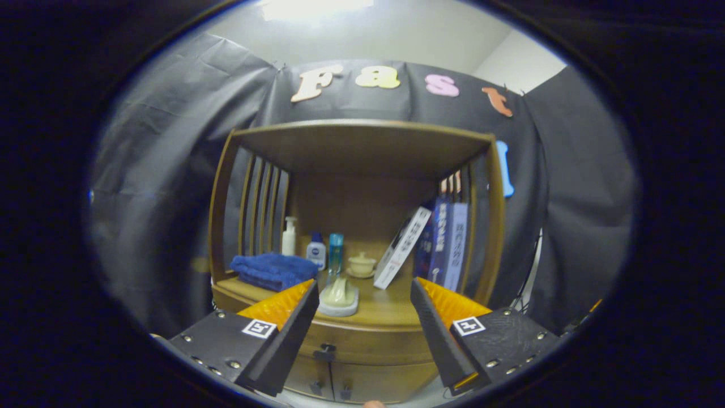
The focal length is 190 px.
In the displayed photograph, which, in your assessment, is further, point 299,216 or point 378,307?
point 299,216

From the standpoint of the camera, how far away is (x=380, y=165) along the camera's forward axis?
510mm

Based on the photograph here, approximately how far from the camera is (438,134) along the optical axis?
29.3 centimetres

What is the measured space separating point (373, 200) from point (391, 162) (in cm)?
18.9

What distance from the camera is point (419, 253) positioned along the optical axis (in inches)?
20.10

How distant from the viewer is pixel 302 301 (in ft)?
0.344

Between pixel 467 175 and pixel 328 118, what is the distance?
643 millimetres

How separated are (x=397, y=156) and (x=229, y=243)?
0.754 metres

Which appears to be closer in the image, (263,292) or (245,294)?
(245,294)

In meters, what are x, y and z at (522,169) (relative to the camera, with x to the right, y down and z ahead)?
(0.760, -0.240, 0.645)

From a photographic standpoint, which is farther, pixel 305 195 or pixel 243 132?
pixel 305 195

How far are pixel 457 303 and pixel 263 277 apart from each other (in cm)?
35.9

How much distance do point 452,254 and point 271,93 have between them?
1173 mm

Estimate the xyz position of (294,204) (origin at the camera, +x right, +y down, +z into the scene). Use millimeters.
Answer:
(-266, -29, 640)

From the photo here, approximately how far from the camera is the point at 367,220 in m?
0.619

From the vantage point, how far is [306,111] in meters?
0.724

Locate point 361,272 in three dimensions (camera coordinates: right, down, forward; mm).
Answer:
(-19, 197, 496)

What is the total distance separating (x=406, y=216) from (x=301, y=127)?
1.441 ft

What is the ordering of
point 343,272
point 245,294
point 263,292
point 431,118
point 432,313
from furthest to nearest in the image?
point 431,118 > point 343,272 > point 263,292 > point 245,294 > point 432,313

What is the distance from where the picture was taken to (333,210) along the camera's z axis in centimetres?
63.0

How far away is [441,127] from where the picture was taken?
0.927ft

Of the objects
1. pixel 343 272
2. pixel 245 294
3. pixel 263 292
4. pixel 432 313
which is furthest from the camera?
pixel 343 272

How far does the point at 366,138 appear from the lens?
344 mm
